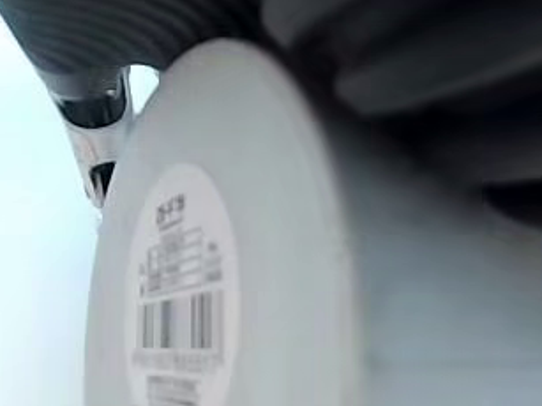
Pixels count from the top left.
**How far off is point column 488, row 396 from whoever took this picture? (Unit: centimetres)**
Looking through the camera, point column 488, row 396 is about 6.1 cm away.

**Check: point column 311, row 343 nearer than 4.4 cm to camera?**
No

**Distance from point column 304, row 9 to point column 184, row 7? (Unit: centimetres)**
The segment joining point column 184, row 7 and point column 304, row 9 has a length of 2.7 cm.

